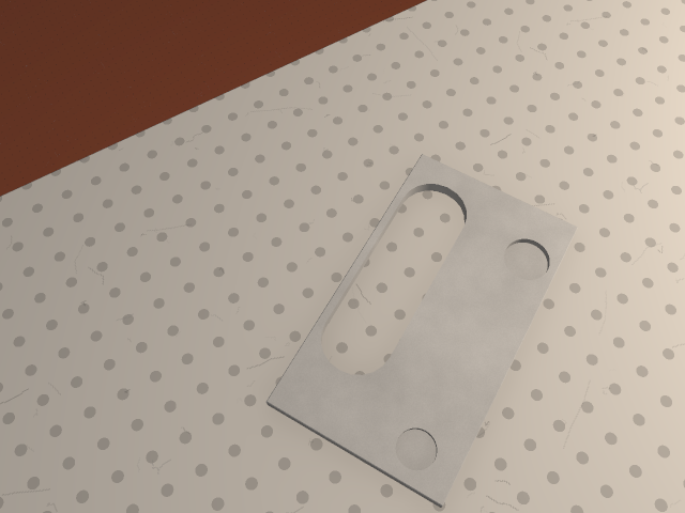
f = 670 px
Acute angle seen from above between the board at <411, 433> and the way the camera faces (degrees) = 31
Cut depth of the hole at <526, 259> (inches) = 0.2
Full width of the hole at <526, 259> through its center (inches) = 1.2
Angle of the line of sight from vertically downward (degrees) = 25
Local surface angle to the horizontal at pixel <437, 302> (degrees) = 0
